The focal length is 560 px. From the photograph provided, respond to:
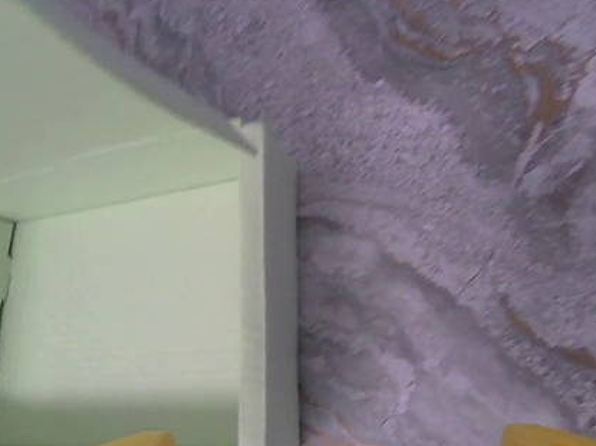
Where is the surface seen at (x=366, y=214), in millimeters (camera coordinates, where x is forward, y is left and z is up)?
(195, -24, 3)

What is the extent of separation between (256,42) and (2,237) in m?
0.143

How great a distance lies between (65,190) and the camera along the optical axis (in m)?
0.219

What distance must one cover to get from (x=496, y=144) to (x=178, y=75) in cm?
14.2

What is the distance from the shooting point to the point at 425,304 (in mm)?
177

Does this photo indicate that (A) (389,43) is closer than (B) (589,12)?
No

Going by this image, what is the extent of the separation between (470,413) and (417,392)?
0.057ft

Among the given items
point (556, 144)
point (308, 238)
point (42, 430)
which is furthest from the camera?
point (42, 430)

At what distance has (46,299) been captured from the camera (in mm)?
248

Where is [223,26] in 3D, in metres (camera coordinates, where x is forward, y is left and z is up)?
(0.247, 0.032, 0.085)

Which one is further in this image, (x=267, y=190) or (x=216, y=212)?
(x=216, y=212)

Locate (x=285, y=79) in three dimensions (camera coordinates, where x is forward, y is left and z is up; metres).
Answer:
(0.225, 0.005, 0.057)

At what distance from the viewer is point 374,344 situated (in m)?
0.181

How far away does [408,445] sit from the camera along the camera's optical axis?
16.8 cm

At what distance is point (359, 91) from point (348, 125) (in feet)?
0.046

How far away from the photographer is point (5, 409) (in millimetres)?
243

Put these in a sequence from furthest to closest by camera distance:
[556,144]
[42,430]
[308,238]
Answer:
[42,430] > [308,238] > [556,144]

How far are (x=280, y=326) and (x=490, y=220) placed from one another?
0.074 meters

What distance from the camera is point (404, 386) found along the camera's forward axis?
174 mm

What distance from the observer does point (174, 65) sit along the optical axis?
0.833ft

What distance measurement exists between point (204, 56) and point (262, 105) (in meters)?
0.041

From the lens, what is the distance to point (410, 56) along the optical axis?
20.3cm

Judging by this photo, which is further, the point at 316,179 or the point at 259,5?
the point at 259,5
